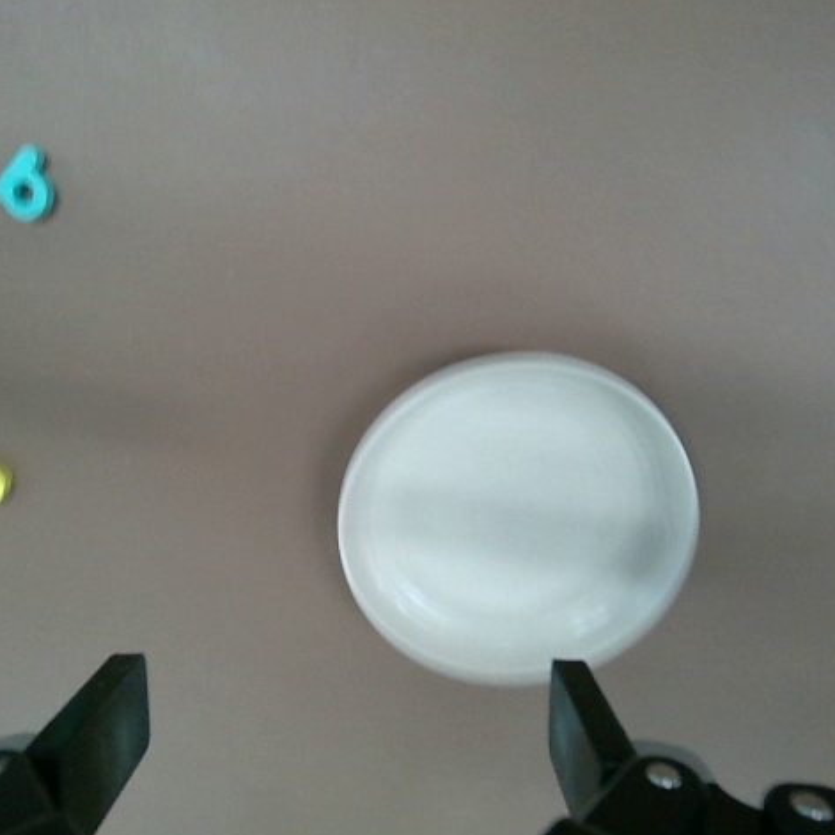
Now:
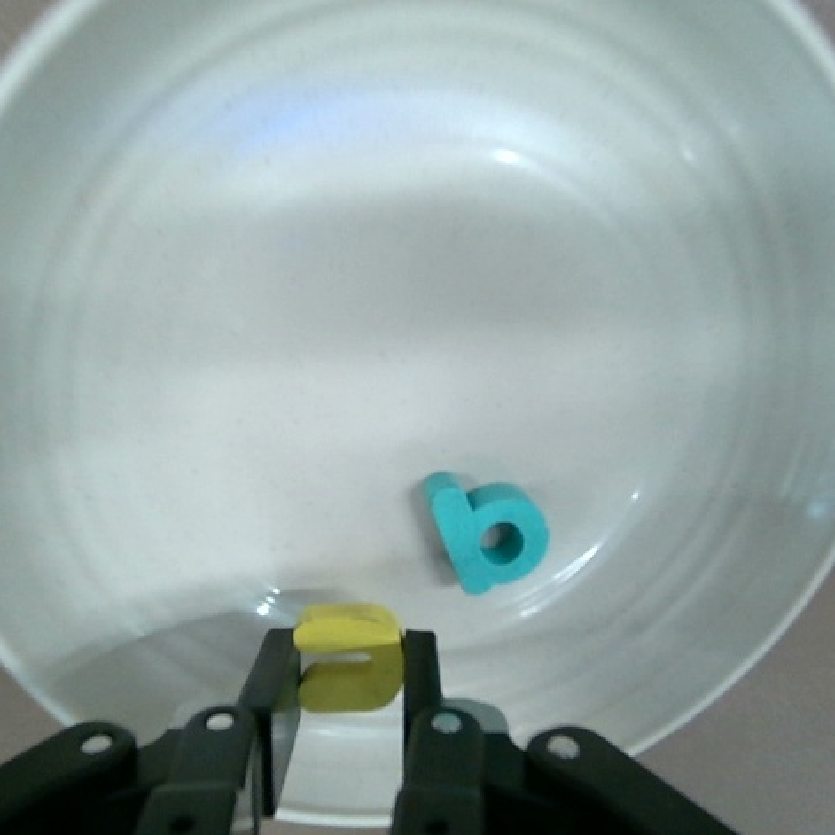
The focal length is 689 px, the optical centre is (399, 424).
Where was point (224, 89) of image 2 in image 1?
[484, 389]
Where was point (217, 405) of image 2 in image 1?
[437, 481]
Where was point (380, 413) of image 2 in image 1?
[493, 504]
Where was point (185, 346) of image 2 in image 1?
[436, 459]
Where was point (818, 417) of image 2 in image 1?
[659, 563]
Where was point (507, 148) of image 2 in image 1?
[571, 430]
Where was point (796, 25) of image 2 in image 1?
[672, 433]
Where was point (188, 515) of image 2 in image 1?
[410, 516]
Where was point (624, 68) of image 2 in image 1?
[618, 421]
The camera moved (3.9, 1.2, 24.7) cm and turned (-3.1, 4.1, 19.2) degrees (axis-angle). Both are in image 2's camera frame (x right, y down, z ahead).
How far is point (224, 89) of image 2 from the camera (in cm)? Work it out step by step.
In image 1: (484, 389)
Lens distortion: small
Without the rotation = (484, 389) rotated by (3.1, -4.1, -19.2) degrees = (413, 335)
Disparity in y = 335 − 89 = 246 px
Pixels from centre = 335 − 424 = -89 px
Depth = (focal length × move down − pixels from centre × move ahead) ÷ disparity = (689 × 1.2 − (-89) × 24.7) ÷ 246 = (826.8 − (-2198.3)) ÷ 246 = 3025.1 ÷ 246 = 12.3 cm
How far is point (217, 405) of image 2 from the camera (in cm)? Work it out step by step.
In image 1: (437, 481)
Lens distortion: small
Without the rotation = (437, 481) rotated by (3.1, -4.1, -19.2) degrees = (399, 437)
Disparity in x = 399 − 217 = 182 px
Pixels from centre = 399 − 399 = 0 px
Depth = (focal length × move right − pixels from centre × move ahead) ÷ disparity = (689 × 3.9 − 0 × 24.7) ÷ 182 = (2687.1 − 0) ÷ 182 = 2687.1 ÷ 182 = 14.8 cm
